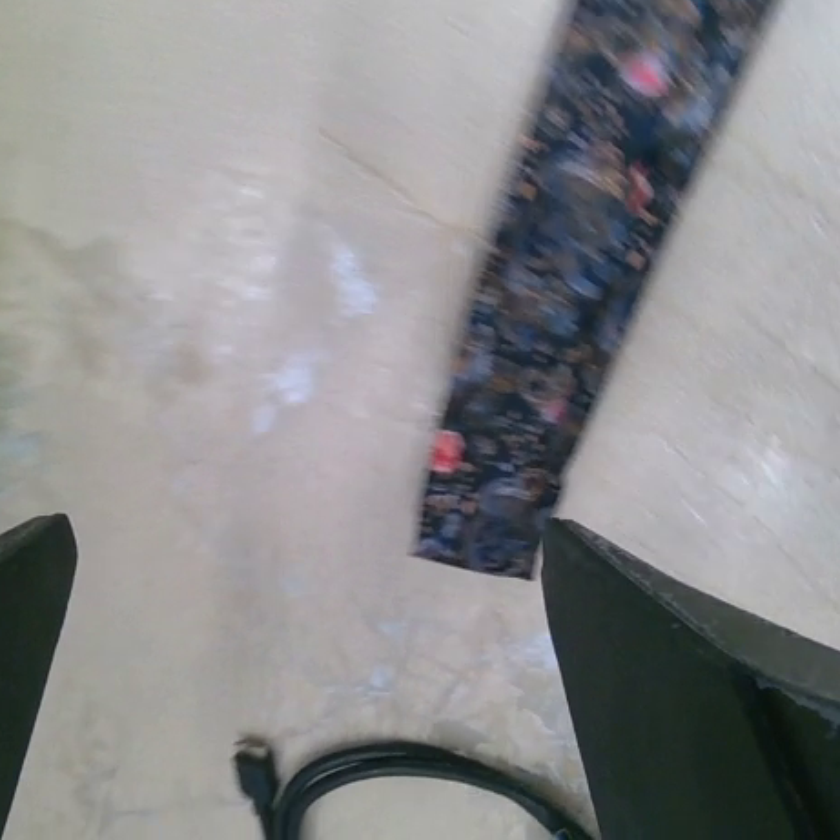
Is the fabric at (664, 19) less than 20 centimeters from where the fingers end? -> yes
